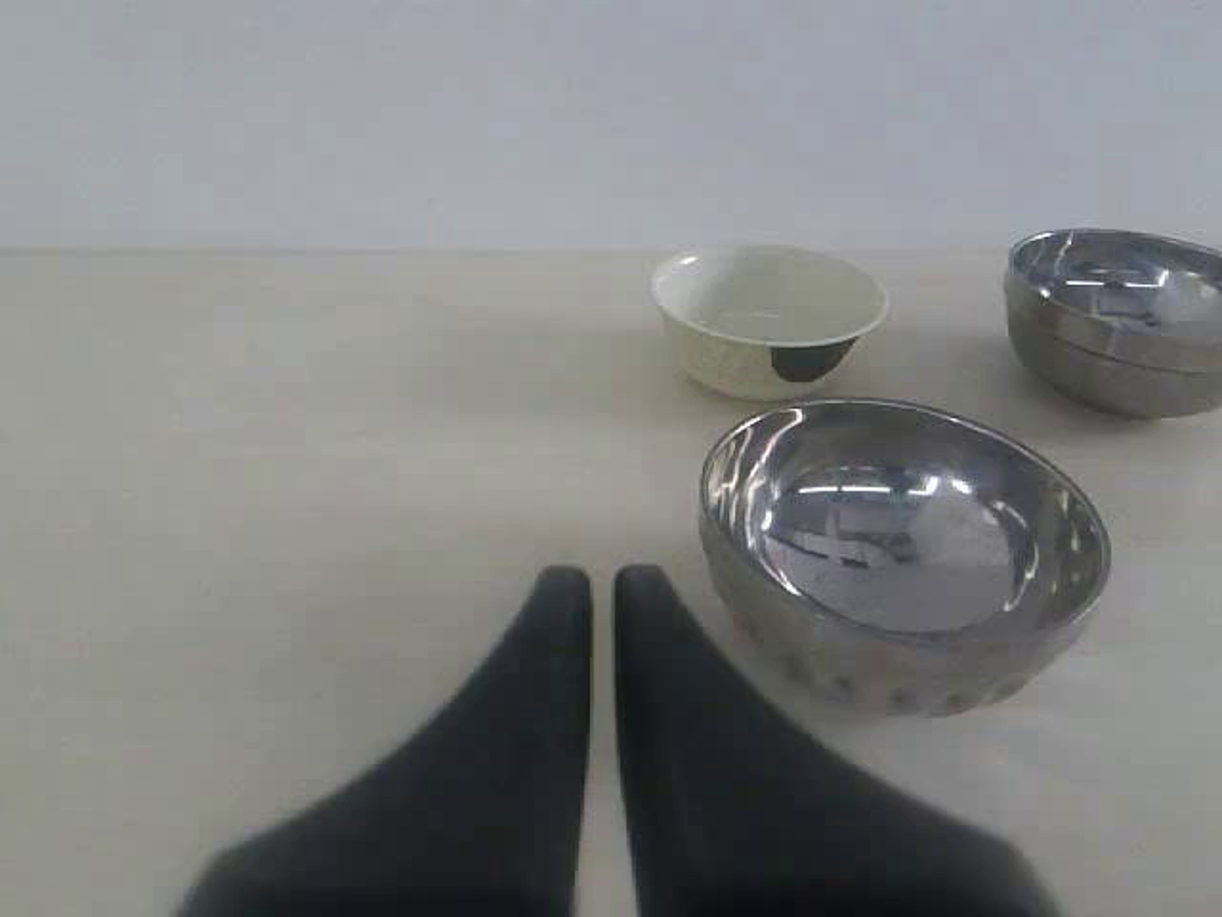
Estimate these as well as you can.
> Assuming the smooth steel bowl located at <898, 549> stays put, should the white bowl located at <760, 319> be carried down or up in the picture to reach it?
down
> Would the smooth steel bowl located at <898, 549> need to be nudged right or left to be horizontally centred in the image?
left
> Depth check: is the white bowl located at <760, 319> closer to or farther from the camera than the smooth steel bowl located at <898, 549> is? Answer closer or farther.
farther
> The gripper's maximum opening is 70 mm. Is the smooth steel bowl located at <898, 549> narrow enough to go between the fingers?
no
